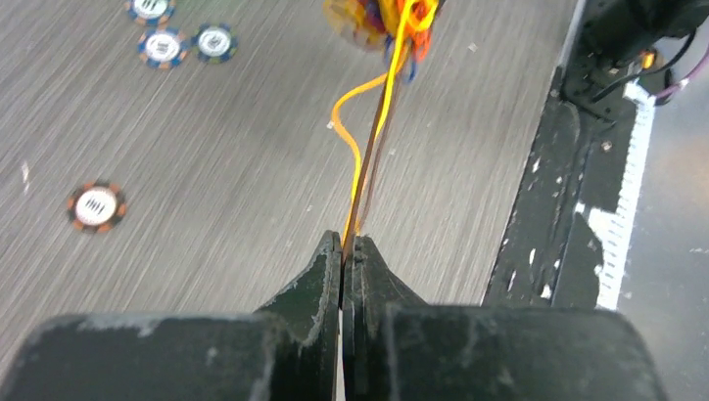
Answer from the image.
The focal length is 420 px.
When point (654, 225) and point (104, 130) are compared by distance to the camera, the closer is point (104, 130).
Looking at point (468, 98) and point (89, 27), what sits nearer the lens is point (89, 27).
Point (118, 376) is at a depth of three centimetres.
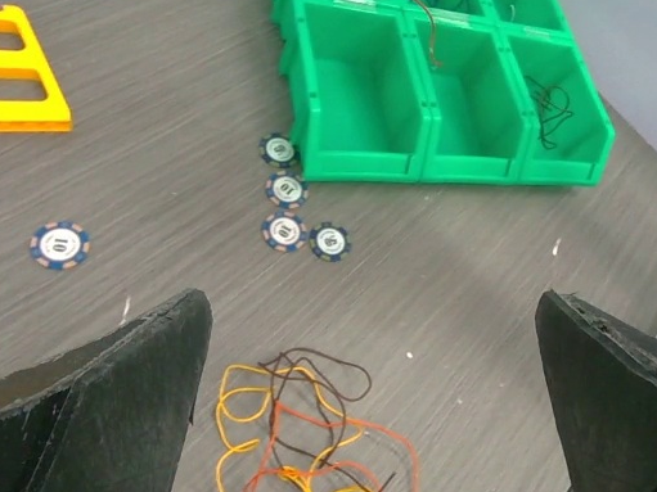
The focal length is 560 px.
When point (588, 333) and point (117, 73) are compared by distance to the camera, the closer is point (588, 333).
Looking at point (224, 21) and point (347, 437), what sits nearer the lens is point (347, 437).
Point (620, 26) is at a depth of seventy-four centimetres.
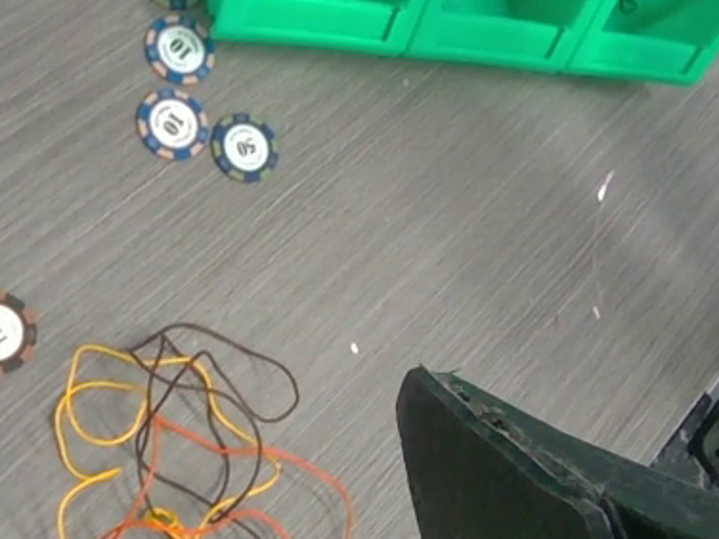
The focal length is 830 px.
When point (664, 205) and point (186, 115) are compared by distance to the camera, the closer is point (186, 115).
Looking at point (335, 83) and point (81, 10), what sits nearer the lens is point (81, 10).
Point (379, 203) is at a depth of fifty-one centimetres.
